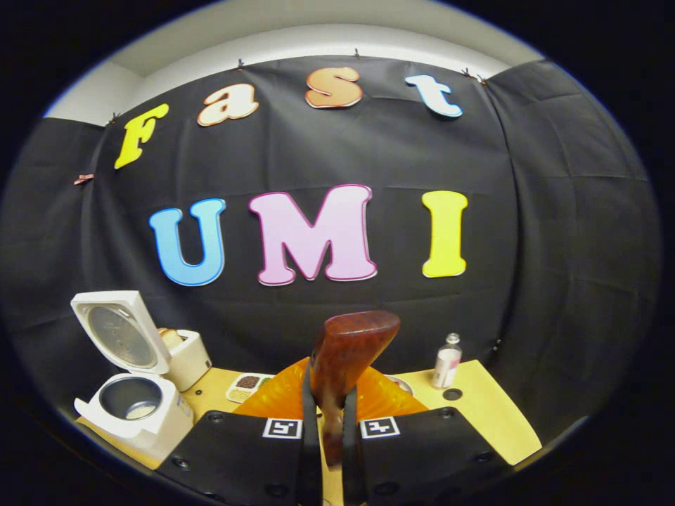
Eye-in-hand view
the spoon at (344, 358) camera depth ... 8 centimetres
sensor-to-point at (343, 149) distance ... 63 centimetres
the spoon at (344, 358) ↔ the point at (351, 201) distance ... 61 centimetres
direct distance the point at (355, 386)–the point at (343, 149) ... 69 centimetres
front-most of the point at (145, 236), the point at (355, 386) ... the point at (355, 386)
